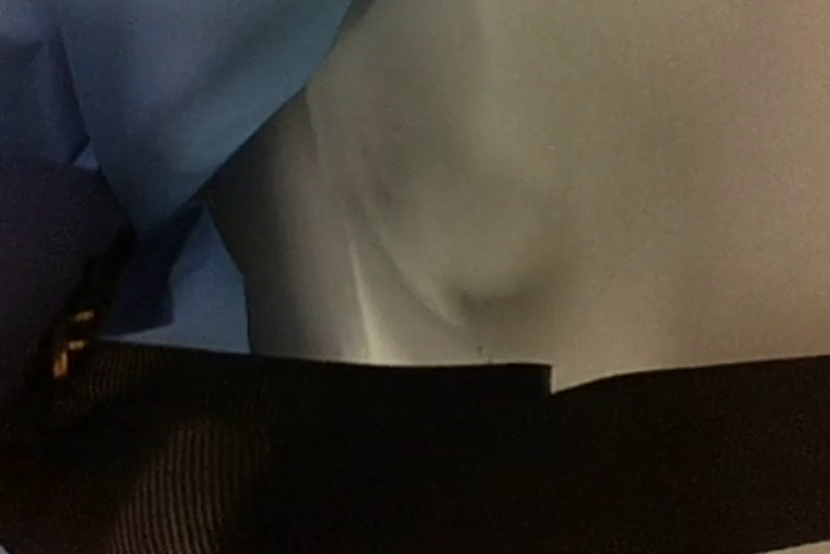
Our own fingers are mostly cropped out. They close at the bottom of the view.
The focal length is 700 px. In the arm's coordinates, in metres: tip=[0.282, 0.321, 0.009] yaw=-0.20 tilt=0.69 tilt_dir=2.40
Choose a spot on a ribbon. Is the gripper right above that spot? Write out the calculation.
Ribbon: pixel (684, 469)
Going straight down, the gripper lands at: (570, 486)
Offset right in the image ≈ 0.022 m
Offset up in the image ≈ 0.016 m
Image right, in the arm's axes = (cos(yaw), sin(yaw)) = (cos(-0.20), sin(-0.20)) = (0.980, -0.199)
Image up, in the arm's axes = (-sin(yaw), cos(yaw)) = (0.199, 0.980)
Move = offset right * image right + offset up * image up = 0.022 * (0.980, -0.199) + 0.016 * (0.199, 0.980) = (0.025, 0.011) m
Goal = tip + move = (0.282, 0.321) + (0.025, 0.011) = (0.307, 0.332) m
Distance to move = sqrt(0.025^2 + 0.011^2) = 0.027 m
Lined up (within 0.02 m)? 0.027 >= 0.02, so no
